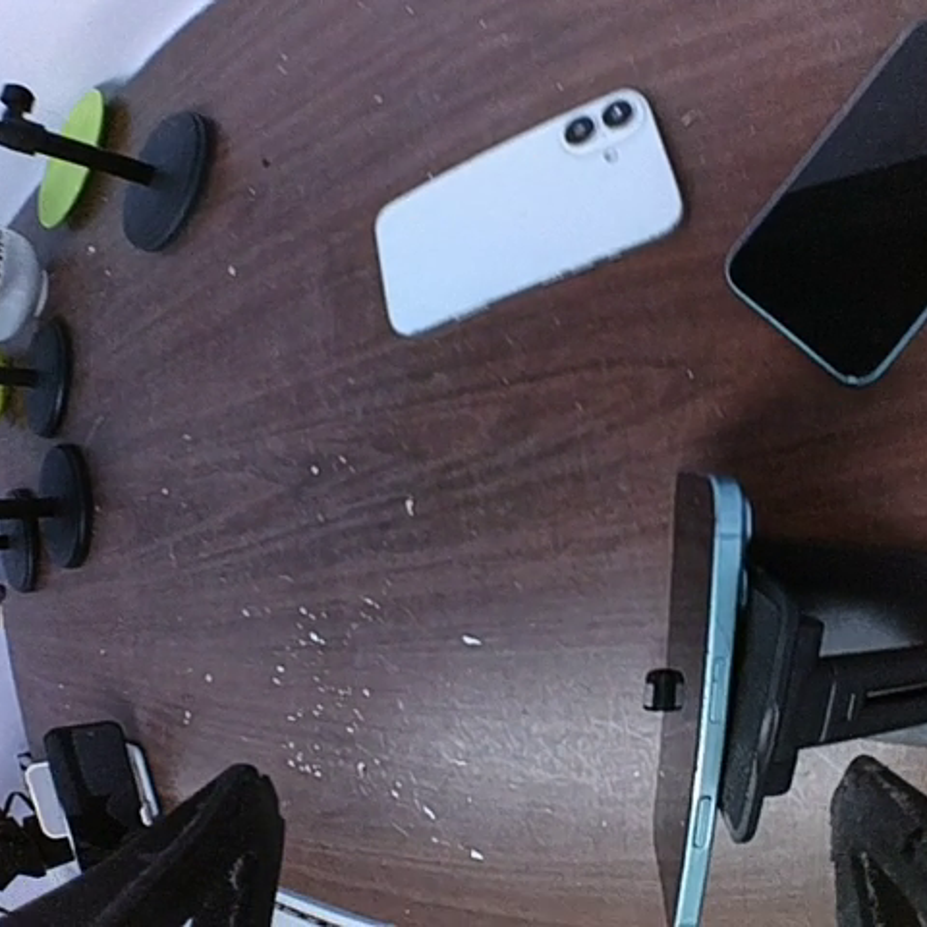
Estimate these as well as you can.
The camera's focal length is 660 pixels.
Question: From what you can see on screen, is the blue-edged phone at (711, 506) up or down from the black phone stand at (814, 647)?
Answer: up

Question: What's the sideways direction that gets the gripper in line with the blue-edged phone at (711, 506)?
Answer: right

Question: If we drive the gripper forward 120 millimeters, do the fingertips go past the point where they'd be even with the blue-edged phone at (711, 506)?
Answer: yes

